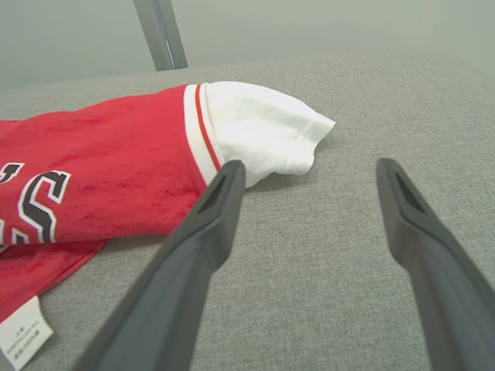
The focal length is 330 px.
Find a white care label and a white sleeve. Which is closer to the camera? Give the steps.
White care label: at (23, 331), depth ≈ 17.3 cm
White sleeve: at (269, 129), depth ≈ 25.9 cm
Compare the depths: 17.3 < 25.9
Closer to the camera: white care label
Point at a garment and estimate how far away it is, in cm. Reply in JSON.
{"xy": [5, 196], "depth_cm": 19.0}
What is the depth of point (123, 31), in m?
0.71
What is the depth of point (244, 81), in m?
0.41
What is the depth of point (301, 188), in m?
0.25
